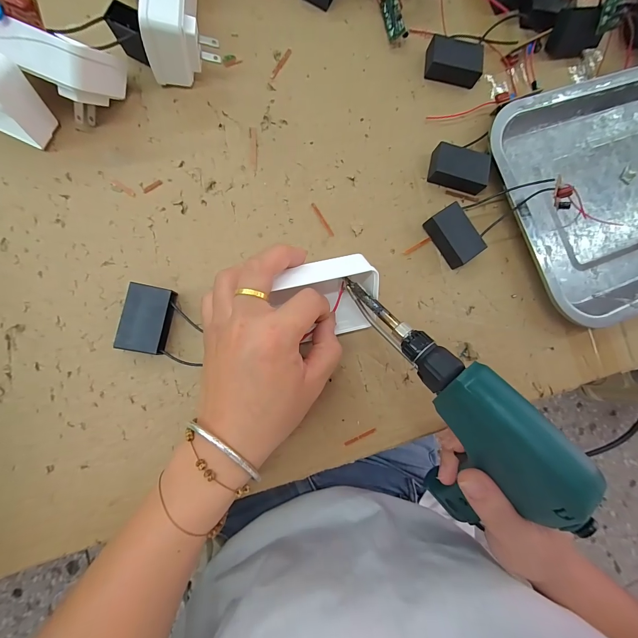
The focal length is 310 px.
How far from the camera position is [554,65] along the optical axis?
1.005 feet

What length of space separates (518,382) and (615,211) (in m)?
0.194

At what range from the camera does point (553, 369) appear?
0.270m

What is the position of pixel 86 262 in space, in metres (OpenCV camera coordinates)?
(-0.174, -0.042, 0.229)

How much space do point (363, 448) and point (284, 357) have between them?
119 millimetres

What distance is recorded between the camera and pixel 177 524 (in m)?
0.168

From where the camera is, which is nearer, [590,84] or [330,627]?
[330,627]

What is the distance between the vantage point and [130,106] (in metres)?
0.243

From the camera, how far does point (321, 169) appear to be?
0.855ft

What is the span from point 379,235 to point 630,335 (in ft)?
0.827

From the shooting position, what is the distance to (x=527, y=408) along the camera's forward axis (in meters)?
0.158

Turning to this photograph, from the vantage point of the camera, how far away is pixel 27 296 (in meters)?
0.221

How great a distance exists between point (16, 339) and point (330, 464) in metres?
0.245

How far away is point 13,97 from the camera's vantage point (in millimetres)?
196

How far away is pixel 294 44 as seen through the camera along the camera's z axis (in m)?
0.268

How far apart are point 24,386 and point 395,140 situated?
0.349 meters

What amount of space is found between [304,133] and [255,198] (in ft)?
0.238

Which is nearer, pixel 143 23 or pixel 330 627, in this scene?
pixel 330 627

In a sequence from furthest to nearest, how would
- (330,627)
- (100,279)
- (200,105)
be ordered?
(200,105) → (100,279) → (330,627)

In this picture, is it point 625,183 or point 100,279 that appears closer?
point 100,279

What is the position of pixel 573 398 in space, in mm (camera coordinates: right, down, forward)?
(992, 309, 1192)

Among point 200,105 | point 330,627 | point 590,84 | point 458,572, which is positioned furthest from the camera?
point 590,84

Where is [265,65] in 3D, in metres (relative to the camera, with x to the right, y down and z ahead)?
(-0.046, -0.218, 0.263)
